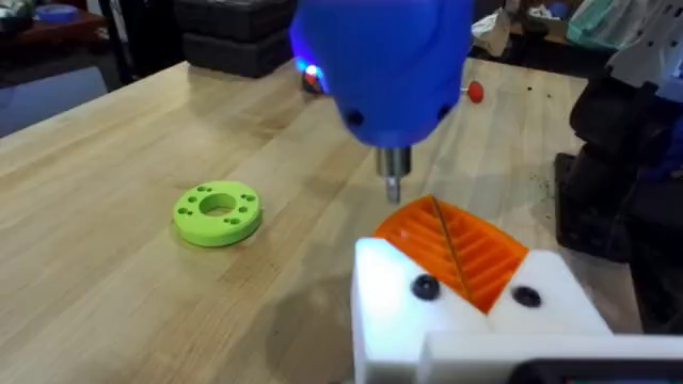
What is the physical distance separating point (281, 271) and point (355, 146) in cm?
25.1

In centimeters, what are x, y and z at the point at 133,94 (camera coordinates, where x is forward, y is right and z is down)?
(64.9, -34.2, -17.0)

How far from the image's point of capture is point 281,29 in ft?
2.521

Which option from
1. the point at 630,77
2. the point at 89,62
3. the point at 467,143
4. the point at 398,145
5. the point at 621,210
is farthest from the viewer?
the point at 89,62

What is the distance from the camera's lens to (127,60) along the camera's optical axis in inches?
97.14

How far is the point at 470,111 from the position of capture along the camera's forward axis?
673 millimetres

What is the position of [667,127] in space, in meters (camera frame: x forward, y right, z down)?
(0.356, 0.302, -0.063)

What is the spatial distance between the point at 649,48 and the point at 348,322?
14.12 inches

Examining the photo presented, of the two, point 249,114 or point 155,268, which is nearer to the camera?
point 155,268

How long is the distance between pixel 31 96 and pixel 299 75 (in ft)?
3.427

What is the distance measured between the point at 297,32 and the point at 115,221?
38.3 centimetres

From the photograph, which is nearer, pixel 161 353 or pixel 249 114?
pixel 161 353

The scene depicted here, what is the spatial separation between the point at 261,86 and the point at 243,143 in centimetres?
20.1

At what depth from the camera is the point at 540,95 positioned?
748 millimetres

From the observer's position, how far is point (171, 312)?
0.324m

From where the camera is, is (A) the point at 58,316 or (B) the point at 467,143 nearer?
(A) the point at 58,316

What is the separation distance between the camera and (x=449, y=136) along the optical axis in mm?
597

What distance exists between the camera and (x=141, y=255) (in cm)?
37.2

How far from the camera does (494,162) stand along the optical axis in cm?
54.4

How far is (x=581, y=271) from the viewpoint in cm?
38.9

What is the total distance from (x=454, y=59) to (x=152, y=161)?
1.572 ft

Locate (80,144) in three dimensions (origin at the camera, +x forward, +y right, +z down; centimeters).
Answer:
(51.9, -34.5, -6.9)

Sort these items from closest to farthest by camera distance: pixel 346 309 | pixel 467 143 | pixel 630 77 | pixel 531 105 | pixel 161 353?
pixel 161 353 → pixel 346 309 → pixel 630 77 → pixel 467 143 → pixel 531 105
